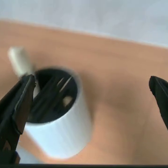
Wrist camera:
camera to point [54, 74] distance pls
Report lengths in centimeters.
35.9 centimeters

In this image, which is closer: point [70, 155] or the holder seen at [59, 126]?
the holder seen at [59, 126]

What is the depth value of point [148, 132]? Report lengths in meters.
0.443 meters

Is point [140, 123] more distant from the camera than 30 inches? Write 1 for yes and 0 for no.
0

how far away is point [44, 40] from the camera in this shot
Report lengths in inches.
33.5 inches

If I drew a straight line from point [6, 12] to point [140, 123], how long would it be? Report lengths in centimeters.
107.4 centimeters

